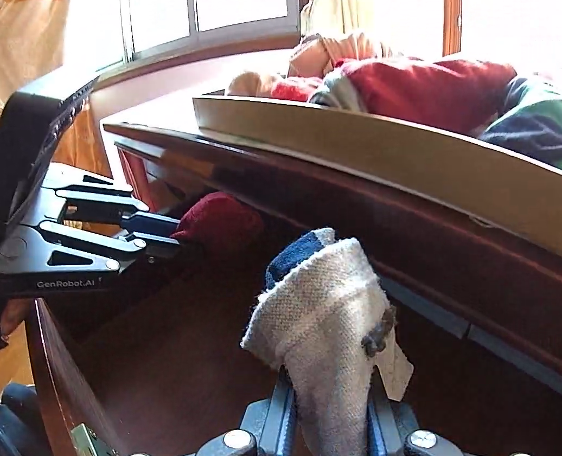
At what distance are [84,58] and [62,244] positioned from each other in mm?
2173

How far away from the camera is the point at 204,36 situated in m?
1.34

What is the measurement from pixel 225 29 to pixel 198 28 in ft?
0.65

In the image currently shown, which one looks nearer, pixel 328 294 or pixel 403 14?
pixel 328 294

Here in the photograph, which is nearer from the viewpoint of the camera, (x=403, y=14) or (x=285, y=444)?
(x=285, y=444)

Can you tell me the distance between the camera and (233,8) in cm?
125.7

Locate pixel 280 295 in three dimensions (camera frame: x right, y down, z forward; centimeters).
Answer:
(0.0, 2.0, 9.8)

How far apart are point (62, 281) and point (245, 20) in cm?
146.6

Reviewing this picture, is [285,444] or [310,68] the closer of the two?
[285,444]

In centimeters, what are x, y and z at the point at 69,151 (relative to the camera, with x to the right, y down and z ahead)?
(-120.7, -48.5, 158.8)

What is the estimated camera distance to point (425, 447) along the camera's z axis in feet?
0.20

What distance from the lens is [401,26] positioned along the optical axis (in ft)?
3.27

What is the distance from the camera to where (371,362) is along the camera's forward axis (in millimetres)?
91

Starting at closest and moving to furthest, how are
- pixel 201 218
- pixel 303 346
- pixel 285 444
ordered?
pixel 285 444
pixel 303 346
pixel 201 218

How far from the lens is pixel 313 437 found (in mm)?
88

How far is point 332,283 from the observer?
0.10 m

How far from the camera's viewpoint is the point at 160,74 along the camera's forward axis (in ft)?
4.74

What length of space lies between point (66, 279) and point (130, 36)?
1974 mm

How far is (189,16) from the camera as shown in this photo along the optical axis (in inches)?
52.76

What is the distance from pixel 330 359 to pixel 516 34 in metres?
1.31

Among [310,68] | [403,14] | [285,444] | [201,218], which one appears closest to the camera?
[285,444]

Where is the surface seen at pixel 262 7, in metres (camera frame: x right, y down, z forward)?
(-0.113, -0.953, 1.202)

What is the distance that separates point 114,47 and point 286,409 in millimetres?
2203
